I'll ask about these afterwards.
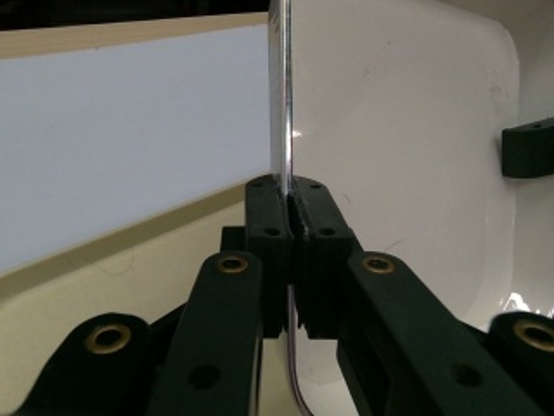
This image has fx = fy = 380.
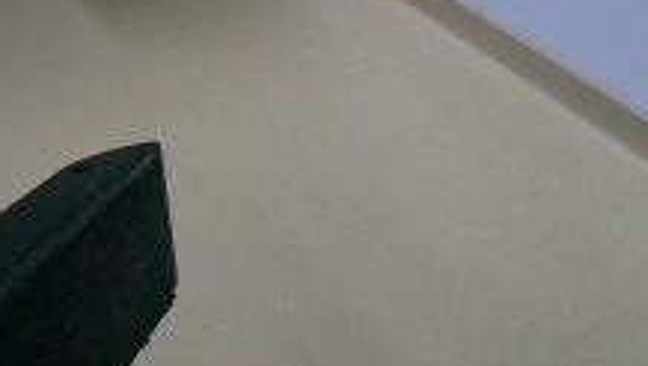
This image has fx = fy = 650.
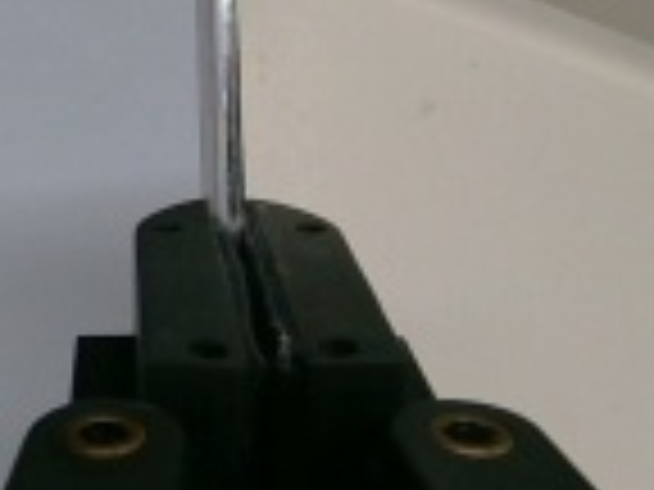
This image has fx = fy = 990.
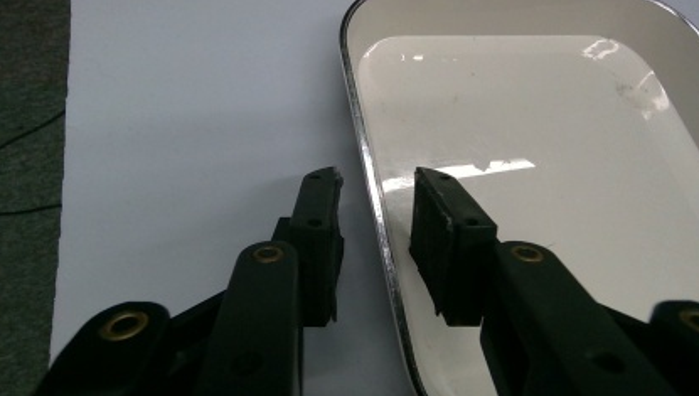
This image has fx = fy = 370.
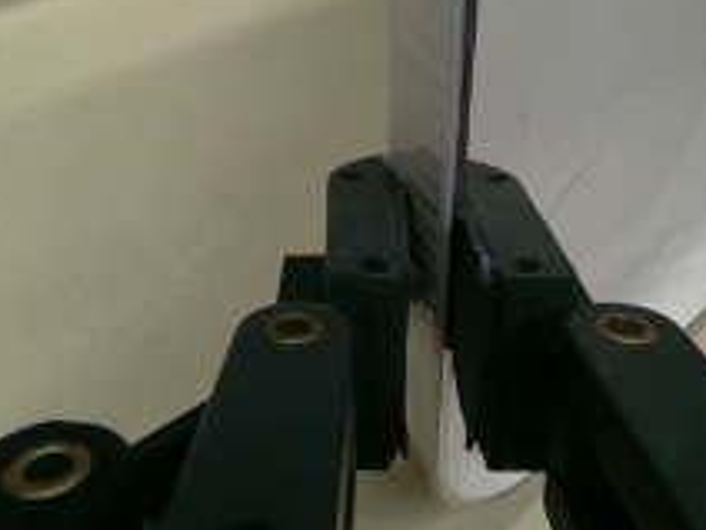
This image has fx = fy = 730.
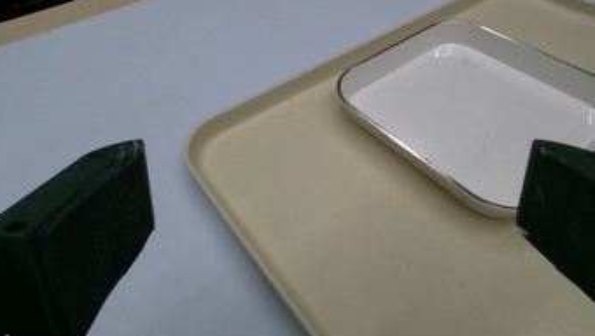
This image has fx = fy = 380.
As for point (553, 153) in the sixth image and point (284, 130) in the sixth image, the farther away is point (284, 130) in the sixth image.
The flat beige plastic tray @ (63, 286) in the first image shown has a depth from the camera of 18 cm.
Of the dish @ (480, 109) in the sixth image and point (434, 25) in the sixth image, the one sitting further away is point (434, 25) in the sixth image.
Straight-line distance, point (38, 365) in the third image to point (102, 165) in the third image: 8 cm.
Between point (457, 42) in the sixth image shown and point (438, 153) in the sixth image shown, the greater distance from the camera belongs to point (457, 42) in the sixth image shown.
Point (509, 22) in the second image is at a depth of 26 cm.
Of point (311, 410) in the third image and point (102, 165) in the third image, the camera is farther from point (102, 165) in the third image.
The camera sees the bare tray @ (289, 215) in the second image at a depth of 21 cm.
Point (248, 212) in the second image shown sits 22 cm from the camera.
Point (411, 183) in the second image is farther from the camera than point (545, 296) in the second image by 3 cm.
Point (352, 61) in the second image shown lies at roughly 25 cm from the camera.
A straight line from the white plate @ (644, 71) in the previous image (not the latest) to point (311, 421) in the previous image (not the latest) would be 12 cm long.
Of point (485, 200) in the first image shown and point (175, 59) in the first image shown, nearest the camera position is point (485, 200) in the first image shown.
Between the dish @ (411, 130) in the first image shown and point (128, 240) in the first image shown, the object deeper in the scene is point (128, 240) in the first image shown.
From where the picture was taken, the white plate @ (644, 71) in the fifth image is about 15 cm away.
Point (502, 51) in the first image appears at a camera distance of 18 cm.
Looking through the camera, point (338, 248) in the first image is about 8 cm away.
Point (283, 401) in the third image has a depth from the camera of 8 cm.
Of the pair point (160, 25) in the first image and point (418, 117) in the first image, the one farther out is point (160, 25) in the first image.
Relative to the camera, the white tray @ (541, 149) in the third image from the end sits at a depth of 13 cm.
